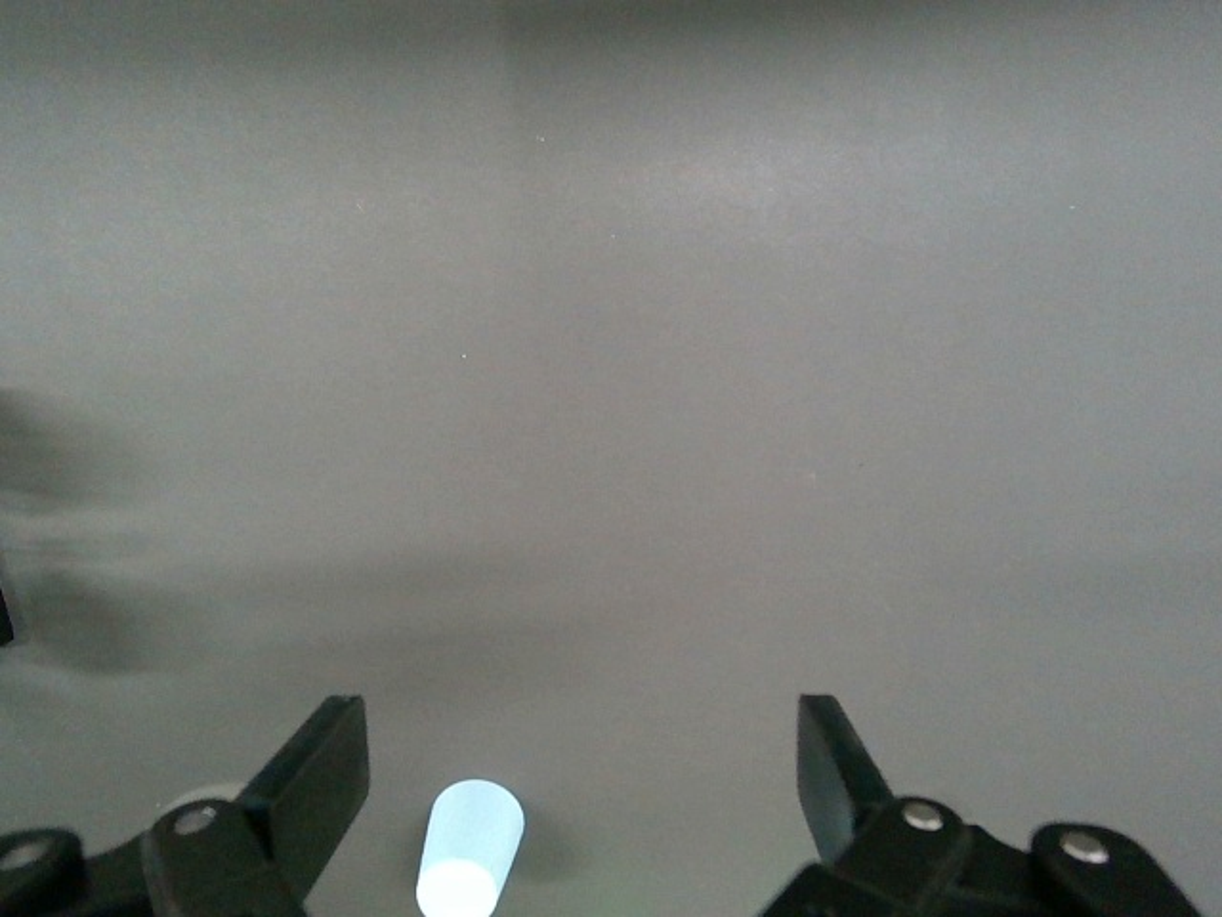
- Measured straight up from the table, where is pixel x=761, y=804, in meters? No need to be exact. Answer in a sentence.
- Measured up from the table, pixel x=761, y=804 is at 0.00 metres.
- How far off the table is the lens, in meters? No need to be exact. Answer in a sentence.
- The camera is 0.54 metres above the table.
